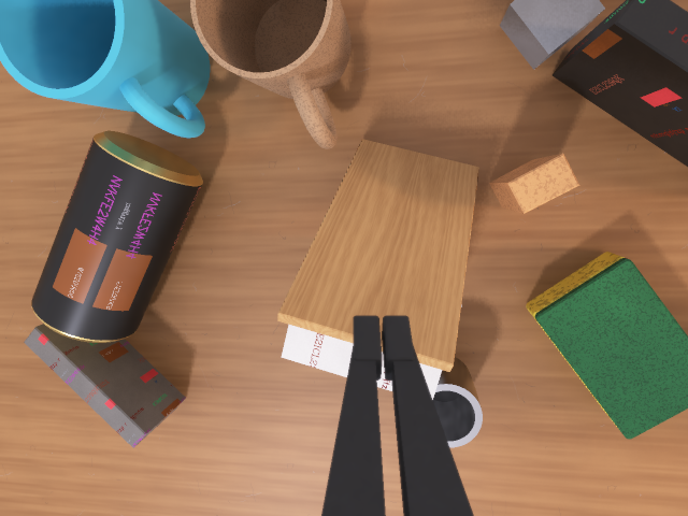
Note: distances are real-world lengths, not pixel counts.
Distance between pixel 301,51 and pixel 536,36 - 137 mm
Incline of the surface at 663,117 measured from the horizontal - 90 deg
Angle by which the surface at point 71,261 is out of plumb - 85 deg
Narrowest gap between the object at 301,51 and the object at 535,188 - 92 mm
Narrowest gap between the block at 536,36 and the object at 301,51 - 87 mm
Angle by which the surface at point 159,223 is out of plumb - 29 deg
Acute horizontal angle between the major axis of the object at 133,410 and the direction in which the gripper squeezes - 43 deg
